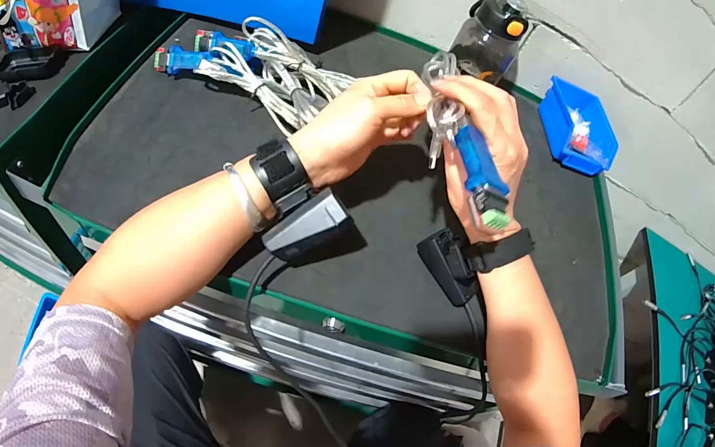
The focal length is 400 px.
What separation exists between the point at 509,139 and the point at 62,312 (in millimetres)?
369

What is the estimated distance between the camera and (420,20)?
562 millimetres

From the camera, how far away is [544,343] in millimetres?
316

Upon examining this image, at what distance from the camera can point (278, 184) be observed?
0.302 m

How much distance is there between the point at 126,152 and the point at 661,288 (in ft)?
3.277

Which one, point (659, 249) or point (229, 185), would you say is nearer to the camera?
point (229, 185)

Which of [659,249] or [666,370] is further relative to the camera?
[659,249]

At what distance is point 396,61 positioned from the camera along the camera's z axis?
56.1 centimetres

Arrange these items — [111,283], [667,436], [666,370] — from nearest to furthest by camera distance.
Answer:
[111,283] → [667,436] → [666,370]

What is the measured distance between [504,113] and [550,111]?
0.345 metres

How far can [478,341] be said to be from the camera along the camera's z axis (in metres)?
0.365

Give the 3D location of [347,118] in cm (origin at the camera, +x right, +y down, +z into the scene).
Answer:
(-0.8, -8.1, 30.1)

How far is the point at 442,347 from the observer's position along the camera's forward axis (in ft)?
1.201

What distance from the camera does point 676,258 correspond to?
745 mm

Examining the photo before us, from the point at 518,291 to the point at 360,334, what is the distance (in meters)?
0.155

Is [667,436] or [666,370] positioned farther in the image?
[666,370]

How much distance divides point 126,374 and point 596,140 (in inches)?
26.83

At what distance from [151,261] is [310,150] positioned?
150mm

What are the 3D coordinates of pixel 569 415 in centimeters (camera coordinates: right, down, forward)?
(20.3, 18.1, 30.6)

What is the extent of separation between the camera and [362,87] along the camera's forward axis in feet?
1.020

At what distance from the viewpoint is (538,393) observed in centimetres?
31.0

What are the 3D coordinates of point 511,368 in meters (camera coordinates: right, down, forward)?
(0.139, 0.129, 0.320)

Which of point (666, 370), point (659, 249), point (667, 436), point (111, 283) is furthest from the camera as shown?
point (659, 249)
